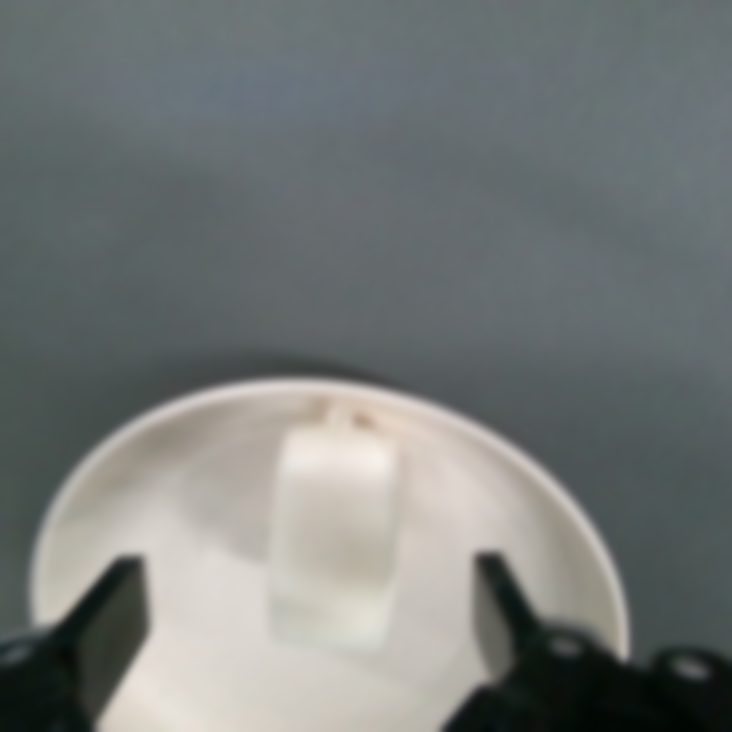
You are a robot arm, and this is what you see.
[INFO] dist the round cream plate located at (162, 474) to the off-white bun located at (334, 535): 65 millimeters
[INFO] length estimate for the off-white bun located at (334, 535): 75 millimeters
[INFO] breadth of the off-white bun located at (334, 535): 40 millimeters
